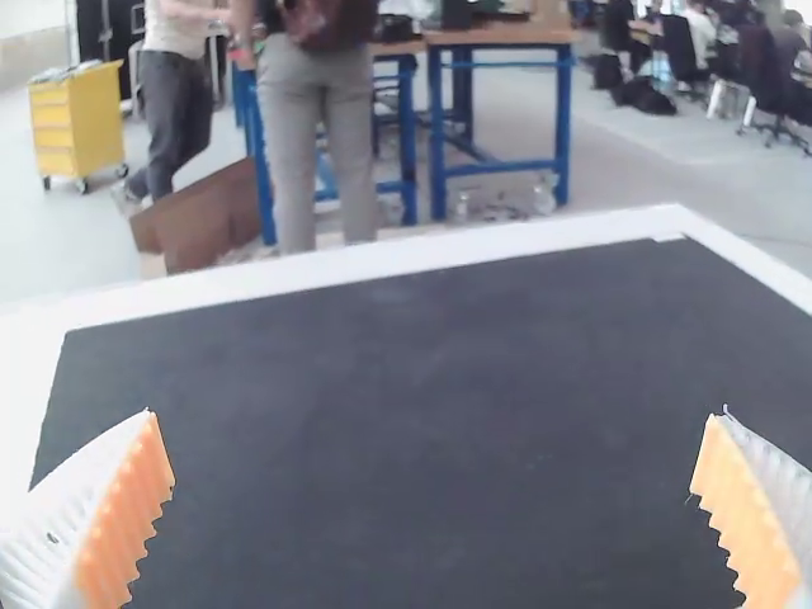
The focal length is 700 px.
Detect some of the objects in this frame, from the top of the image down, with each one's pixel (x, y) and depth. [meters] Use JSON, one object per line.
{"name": "black bag", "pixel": [391, 28], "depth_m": 2.922}
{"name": "black office chair", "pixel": [678, 46], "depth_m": 6.031}
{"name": "blue metal workbench", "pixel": [453, 50], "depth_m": 3.213}
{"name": "black bag", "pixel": [607, 72], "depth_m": 6.935}
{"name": "black office chair", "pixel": [770, 86], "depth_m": 5.257}
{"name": "black bag", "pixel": [638, 93], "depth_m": 6.207}
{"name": "yellow drawer cabinet", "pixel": [78, 123], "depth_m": 4.379}
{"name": "clear plastic bottle", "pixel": [544, 203], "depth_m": 3.524}
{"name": "clear plastic bottle", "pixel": [461, 215], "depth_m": 3.454}
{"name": "brown cardboard box", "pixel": [193, 226], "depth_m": 3.028}

